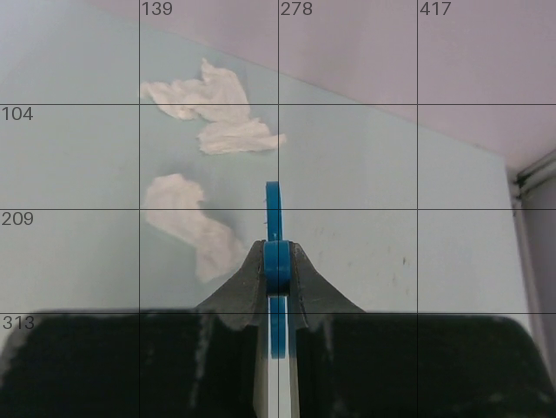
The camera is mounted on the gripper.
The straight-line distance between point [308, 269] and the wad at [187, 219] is 10.3 in.
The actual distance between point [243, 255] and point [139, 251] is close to 4.0 in.
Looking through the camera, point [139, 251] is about 13.0 in away.
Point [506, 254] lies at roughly 17.7 in from the camera.
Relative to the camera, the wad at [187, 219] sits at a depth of 13.7 in.
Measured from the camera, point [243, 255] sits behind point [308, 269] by 9.7 in.
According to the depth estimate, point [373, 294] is 14.7 in from the camera.
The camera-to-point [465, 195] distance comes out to 18.9 in.
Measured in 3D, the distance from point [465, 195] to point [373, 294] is 8.8 in.
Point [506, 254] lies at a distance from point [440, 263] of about 4.4 in.
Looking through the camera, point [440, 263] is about 16.4 in away.
